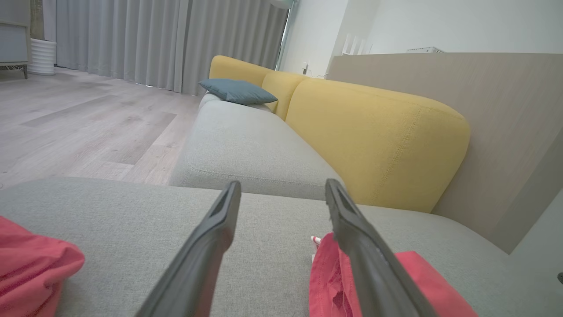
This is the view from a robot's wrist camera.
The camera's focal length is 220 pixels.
**Say the depth of the floor at (88, 119). Spell it out.**
One hundred forty-six centimetres

**How far away does the curtains at (153, 40) sit from the point where this was shot? Spell it out.**
Two hundred ninety-two centimetres

**By how much does the camera's distance to the spot at (135, 23) exceed its distance to the pillow at (237, 90)? Spell it out.**
One hundred eighteen centimetres

**Which is the more distant of the spot at (92, 61) and the backrest at (374, 136)?**
The spot at (92, 61)

**Report the point-to-point distance between the floor at (88, 119) and the backrest at (374, 136). Spell it out.**
One hundred eighty-four centimetres

**Tell me the distance from the camera to the spot at (171, 161). Spell it out.**
One hundred twenty-four centimetres

